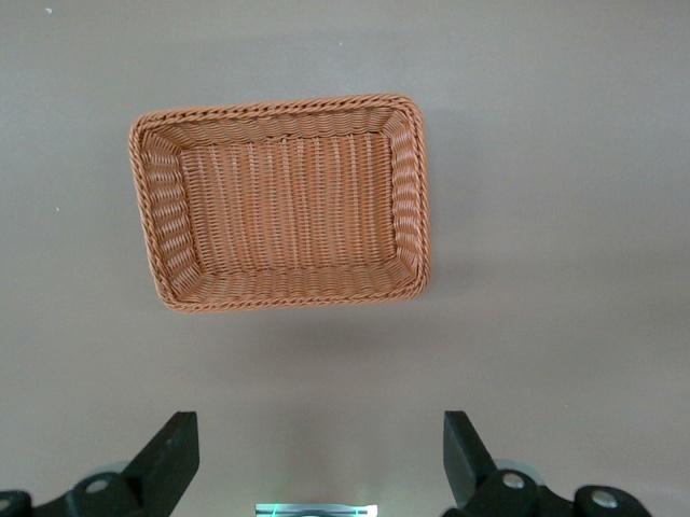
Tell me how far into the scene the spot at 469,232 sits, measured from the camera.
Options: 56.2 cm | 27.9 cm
56.2 cm

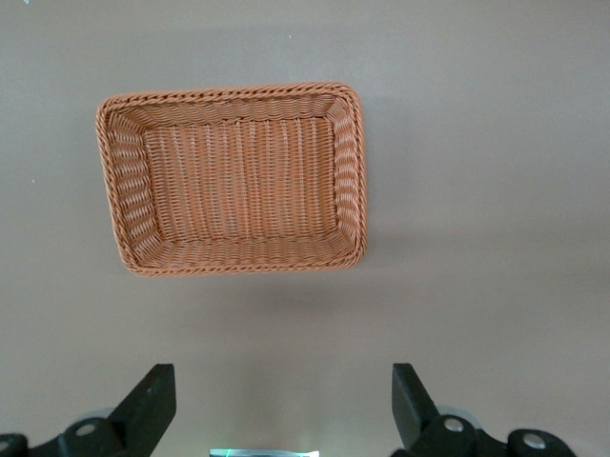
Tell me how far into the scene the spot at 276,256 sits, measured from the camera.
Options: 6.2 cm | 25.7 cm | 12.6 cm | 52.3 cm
52.3 cm

